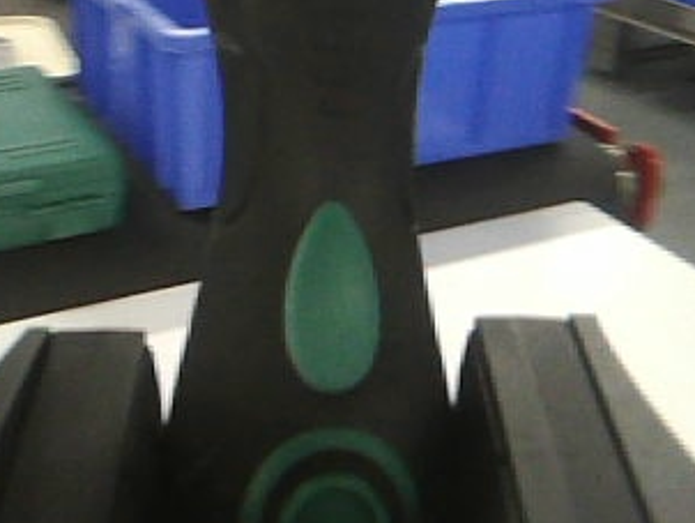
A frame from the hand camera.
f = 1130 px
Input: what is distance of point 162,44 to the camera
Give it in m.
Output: 0.917 metres from the camera.
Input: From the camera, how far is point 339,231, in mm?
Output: It's roughly 106 millimetres from the lens.
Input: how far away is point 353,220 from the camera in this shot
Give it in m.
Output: Somewhere near 0.107 metres.
